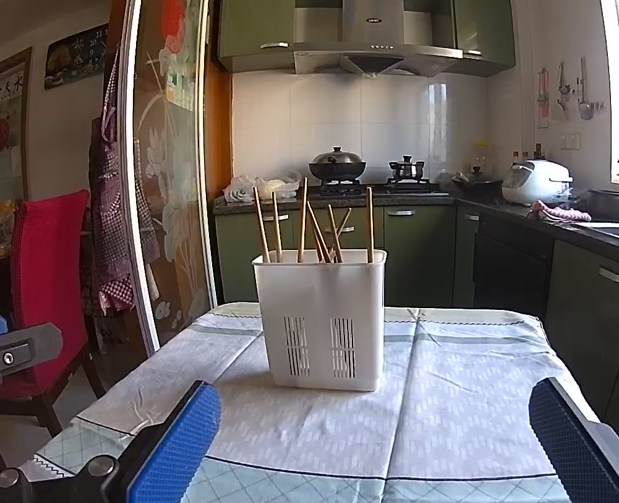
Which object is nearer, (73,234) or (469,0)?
(73,234)

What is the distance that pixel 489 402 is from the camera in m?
0.368

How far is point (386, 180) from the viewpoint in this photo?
240.0 centimetres

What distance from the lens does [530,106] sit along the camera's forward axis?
1860 mm

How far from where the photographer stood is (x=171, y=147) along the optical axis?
1.398m

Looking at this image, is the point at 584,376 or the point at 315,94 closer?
the point at 584,376

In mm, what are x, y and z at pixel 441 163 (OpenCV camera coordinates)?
(854, -594, 2376)

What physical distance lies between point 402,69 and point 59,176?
258.6cm

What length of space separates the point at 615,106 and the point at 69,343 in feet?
7.980

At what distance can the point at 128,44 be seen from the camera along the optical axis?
2.962ft

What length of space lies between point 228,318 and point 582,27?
2019 mm

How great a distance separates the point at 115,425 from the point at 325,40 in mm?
2413

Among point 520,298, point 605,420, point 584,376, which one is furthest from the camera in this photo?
point 520,298

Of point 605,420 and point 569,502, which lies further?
point 605,420

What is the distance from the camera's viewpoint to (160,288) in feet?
4.105

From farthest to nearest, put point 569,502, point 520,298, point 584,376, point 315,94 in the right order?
point 315,94, point 520,298, point 584,376, point 569,502

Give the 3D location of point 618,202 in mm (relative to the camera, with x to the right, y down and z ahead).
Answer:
(1217, -230, 1148)

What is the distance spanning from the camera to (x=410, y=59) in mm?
1927

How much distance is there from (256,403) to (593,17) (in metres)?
2.066

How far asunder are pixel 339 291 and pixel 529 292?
1.106 m

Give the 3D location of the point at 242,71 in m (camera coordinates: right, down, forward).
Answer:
(-0.462, -1.153, 2.244)

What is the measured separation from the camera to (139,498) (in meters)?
0.065

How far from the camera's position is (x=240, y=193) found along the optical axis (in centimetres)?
211.5
